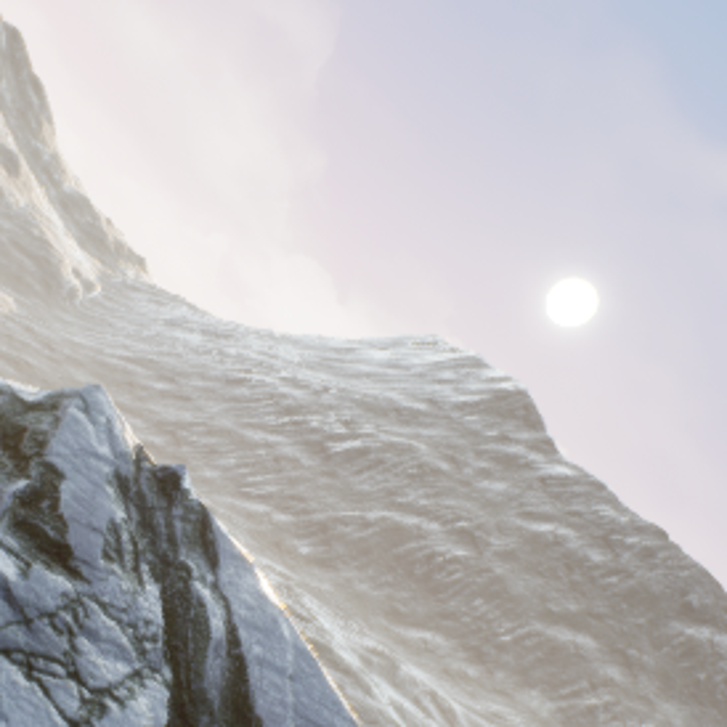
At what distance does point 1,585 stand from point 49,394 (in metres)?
7.04

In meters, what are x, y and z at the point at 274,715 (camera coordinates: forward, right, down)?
(16.19, -1.77, 7.07)

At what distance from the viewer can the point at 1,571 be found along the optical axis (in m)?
13.5

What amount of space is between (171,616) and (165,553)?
5.32 ft

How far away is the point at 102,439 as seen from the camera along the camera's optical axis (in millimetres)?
17914

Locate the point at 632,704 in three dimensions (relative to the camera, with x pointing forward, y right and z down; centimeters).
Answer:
(8115, 2429, 3201)

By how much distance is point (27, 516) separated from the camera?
15.5 m

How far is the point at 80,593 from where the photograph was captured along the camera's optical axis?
1452cm

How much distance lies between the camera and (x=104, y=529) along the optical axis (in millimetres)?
16082

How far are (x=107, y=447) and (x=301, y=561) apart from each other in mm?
62168

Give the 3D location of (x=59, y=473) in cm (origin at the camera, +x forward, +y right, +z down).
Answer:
(1630, -618, 223)

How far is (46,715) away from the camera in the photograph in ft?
39.4

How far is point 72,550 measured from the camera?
15.0 m

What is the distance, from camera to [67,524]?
50.6ft

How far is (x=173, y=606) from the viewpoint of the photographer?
16554 millimetres
